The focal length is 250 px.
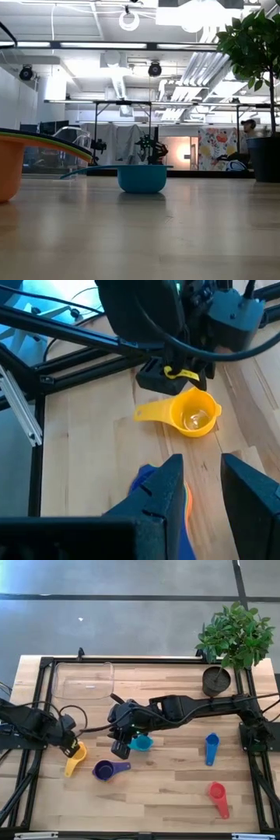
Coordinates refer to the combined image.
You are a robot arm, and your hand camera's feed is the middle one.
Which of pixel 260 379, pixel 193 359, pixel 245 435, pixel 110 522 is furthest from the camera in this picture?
pixel 260 379

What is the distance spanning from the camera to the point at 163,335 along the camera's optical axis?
201mm

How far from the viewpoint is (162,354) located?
10.55 inches

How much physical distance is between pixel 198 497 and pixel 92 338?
1.015 ft

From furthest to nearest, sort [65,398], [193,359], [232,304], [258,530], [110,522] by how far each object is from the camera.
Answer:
1. [65,398]
2. [193,359]
3. [232,304]
4. [258,530]
5. [110,522]

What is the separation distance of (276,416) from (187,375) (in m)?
0.191

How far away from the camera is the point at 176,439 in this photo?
40.6cm

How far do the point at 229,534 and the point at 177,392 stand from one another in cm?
20.6

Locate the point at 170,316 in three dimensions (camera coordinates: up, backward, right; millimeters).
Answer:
(78, -188, 24)

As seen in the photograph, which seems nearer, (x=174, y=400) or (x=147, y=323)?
(x=147, y=323)

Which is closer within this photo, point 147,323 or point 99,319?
point 147,323

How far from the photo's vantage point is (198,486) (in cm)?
36.2

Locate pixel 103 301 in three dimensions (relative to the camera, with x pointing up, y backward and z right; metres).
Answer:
(0.088, -0.192, -0.026)

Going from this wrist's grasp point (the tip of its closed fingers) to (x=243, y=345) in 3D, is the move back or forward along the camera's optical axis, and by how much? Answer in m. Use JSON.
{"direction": "forward", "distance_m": 0.138}

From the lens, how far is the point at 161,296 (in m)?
0.178

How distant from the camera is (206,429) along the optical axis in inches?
14.56

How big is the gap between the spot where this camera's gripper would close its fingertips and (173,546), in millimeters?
43

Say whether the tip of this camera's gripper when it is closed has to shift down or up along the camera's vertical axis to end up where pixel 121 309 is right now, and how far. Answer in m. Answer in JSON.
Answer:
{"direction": "up", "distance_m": 0.101}

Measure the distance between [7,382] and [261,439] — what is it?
17.14 inches

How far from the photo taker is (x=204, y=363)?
0.950 ft

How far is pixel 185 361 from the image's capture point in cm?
26.3

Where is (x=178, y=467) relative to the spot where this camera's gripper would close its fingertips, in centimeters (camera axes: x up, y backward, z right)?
(0.2, 1.9, -1.5)

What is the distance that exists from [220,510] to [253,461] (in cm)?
8.6

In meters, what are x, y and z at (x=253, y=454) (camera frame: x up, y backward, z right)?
(-0.051, -0.351, 0.167)

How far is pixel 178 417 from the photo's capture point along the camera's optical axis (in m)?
0.402

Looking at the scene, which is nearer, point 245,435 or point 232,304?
point 232,304

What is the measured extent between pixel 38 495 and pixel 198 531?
0.902ft
